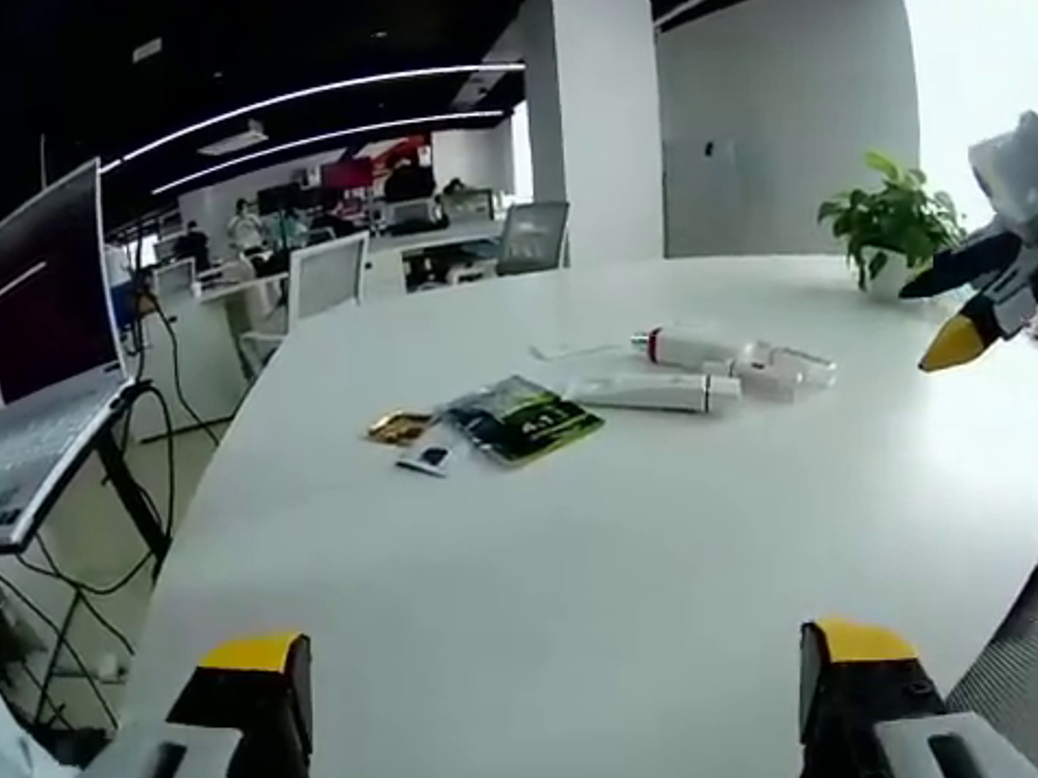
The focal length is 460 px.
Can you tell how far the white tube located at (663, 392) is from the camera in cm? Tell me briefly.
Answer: Its depth is about 46.2 centimetres.
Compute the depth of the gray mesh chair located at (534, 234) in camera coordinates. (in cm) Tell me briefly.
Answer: I'd say 218.9 centimetres.
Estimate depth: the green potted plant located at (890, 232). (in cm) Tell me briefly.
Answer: Maybe 75.7 centimetres.
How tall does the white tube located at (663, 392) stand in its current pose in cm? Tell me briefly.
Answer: It's 2.9 centimetres tall.
